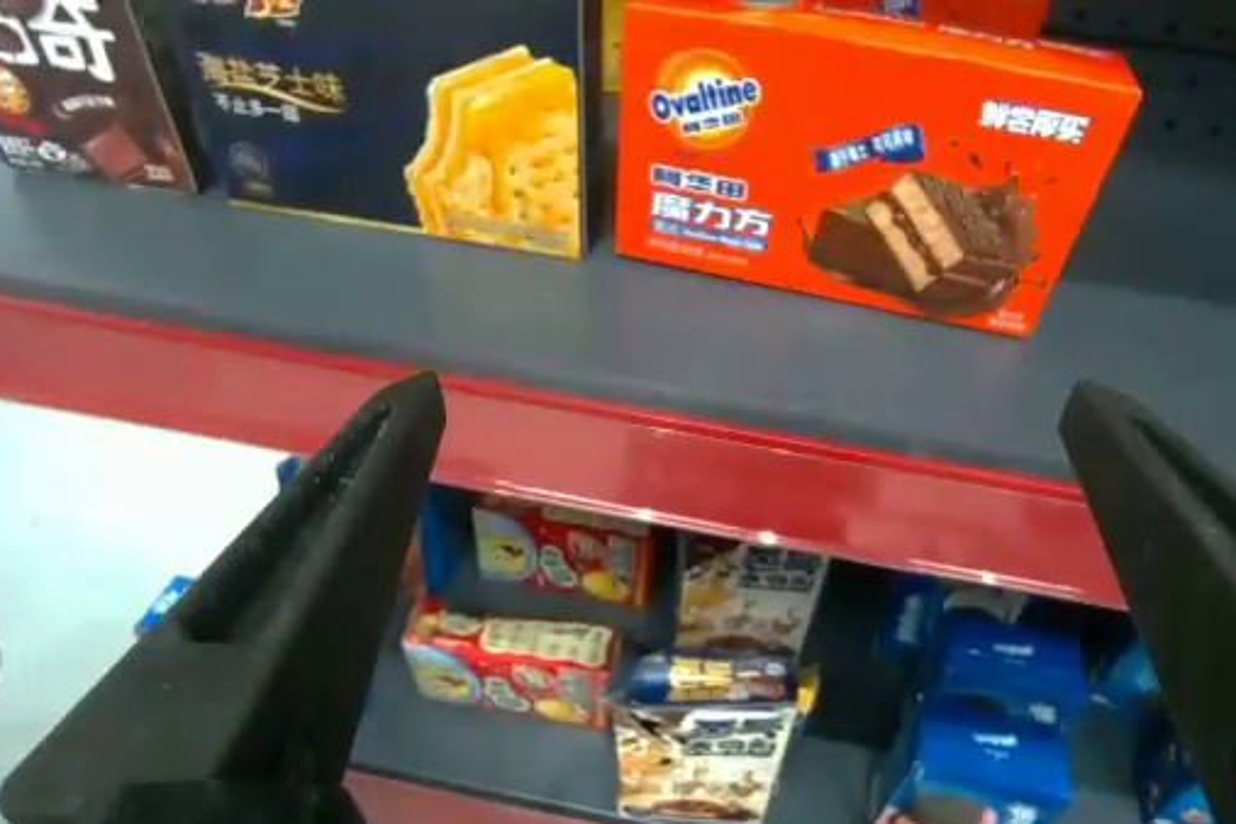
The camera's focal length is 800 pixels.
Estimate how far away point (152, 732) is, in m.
0.068
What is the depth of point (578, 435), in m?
0.268
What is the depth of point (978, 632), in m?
0.560
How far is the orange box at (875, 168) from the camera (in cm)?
28.1
